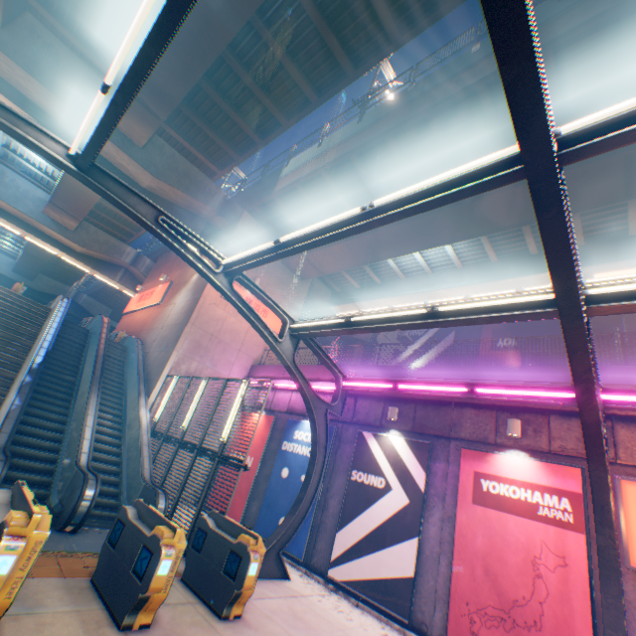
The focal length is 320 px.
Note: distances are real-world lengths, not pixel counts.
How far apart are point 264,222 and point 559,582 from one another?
64.4 ft

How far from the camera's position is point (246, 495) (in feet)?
43.0

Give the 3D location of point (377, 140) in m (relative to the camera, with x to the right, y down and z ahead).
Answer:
(2.44, -7.31, 13.10)

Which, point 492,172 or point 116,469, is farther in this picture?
point 116,469

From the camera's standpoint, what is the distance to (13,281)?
3872 cm

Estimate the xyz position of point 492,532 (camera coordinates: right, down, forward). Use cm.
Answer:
(420, 516, 766)

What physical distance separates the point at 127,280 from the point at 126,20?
2042cm

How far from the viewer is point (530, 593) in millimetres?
6773

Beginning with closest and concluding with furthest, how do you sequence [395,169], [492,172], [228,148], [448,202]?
[492,172] → [448,202] → [395,169] → [228,148]

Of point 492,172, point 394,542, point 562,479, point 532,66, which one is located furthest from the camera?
point 394,542

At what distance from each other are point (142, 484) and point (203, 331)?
762 centimetres

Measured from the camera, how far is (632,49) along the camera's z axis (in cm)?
876

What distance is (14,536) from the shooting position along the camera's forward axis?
153 inches

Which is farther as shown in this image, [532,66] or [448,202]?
[448,202]

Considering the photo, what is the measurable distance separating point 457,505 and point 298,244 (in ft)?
25.7

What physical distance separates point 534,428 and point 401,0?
41.6ft

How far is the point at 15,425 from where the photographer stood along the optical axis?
843 centimetres

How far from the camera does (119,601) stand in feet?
16.6

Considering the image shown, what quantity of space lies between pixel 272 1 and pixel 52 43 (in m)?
9.63

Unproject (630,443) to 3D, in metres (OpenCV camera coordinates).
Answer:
(6.91, 2.78, 7.03)

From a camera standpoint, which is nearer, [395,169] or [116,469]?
[116,469]

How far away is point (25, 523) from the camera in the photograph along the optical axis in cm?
404

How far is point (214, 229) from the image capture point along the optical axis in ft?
62.4
